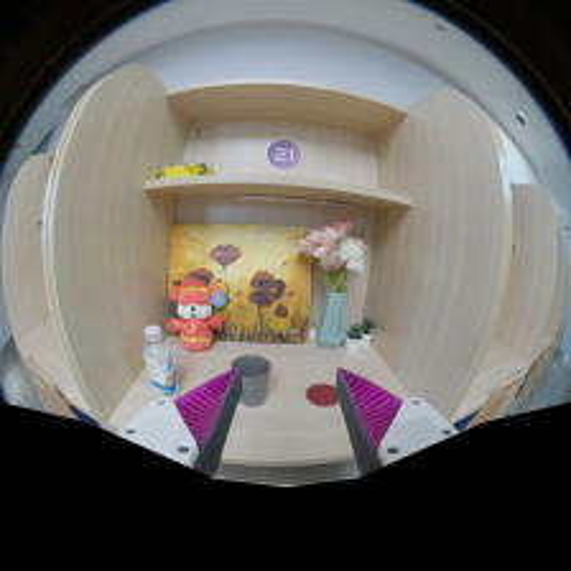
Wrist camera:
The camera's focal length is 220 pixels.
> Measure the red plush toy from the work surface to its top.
8.2 inches
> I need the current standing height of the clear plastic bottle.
7.1 inches
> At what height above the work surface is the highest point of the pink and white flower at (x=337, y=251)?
16.1 inches
